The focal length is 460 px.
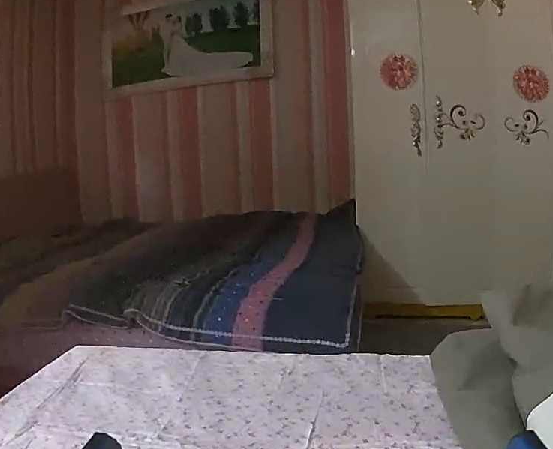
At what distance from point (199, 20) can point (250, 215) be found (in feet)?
4.94

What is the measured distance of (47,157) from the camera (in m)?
3.32

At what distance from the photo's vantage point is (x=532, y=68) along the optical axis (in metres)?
2.27

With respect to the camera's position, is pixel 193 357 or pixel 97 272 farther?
pixel 97 272

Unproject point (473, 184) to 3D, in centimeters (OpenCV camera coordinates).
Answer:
(108.0, -25.5, 241.6)

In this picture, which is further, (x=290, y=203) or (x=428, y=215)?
(x=290, y=203)

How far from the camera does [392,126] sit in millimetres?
2476

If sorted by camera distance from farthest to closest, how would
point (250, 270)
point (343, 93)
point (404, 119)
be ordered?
point (343, 93) > point (404, 119) > point (250, 270)

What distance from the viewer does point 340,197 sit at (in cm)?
315.1

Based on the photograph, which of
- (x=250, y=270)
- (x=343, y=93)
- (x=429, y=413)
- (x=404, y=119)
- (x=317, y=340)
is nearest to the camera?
(x=429, y=413)

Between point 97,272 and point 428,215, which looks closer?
point 97,272

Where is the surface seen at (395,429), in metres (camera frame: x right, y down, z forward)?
(0.095, 0.162, 0.334)

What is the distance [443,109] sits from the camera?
94.54 inches

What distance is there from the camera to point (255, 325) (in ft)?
4.17

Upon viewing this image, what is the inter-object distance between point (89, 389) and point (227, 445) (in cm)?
18.8

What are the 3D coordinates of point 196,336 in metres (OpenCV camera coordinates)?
(-0.231, 0.315, 1.290)

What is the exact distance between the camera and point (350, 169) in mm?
3093

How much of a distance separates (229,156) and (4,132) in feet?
5.44

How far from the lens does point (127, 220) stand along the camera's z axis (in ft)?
11.36

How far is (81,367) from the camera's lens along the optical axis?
1.597 ft

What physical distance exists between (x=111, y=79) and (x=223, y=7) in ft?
3.31

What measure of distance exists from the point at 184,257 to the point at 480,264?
1635 millimetres

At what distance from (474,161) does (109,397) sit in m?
2.41
